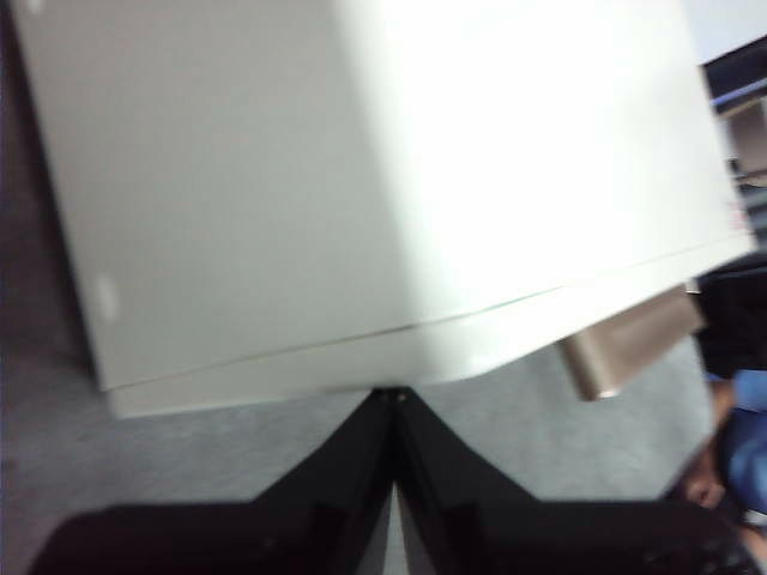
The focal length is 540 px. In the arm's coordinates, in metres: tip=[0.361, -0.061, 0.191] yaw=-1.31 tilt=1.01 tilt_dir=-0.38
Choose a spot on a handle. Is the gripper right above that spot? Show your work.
Handle: pixel (629, 347)
Where the gripper would land: (110, 466)
Error right in the picture ≈ 0.109 m
Error up in the picture ≈ 0.036 m
Picture right, in the arm's axes = (cos(yaw), sin(yaw)) = (cos(-1.31), sin(-1.31)) = (0.258, -0.966)
Picture up, in the arm's axes = (-sin(yaw), cos(yaw)) = (0.966, 0.258)
Move = error right * picture right + error up * picture up = 0.109 * (0.258, -0.966) + 0.036 * (0.966, 0.258) = (0.063, -0.096) m
Goal = tip + move = (0.361, -0.061) + (0.063, -0.096) = (0.424, -0.157) m
Distance to move = sqrt(0.063^2 + (-0.096)^2) = 0.115 m
Lined up (within 0.02 m)? 0.115 >= 0.02, so no
